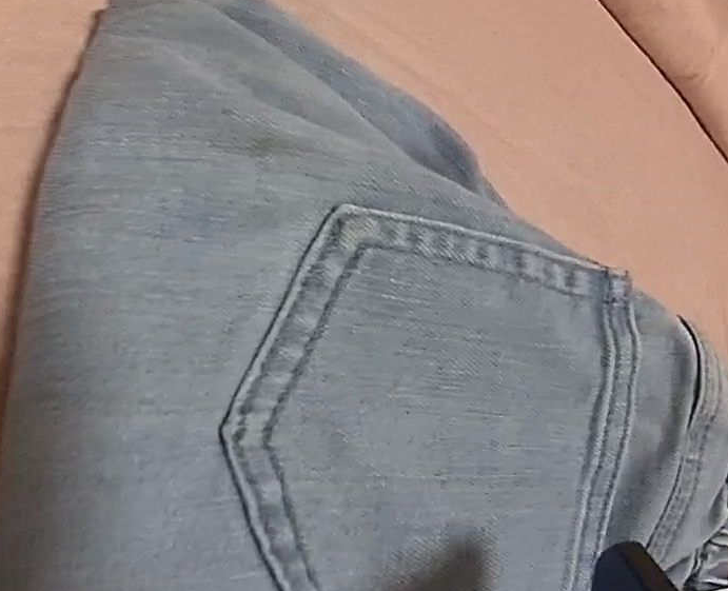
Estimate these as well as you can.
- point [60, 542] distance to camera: 81 mm.
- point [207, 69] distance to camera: 137 mm.
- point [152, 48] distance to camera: 134 mm.
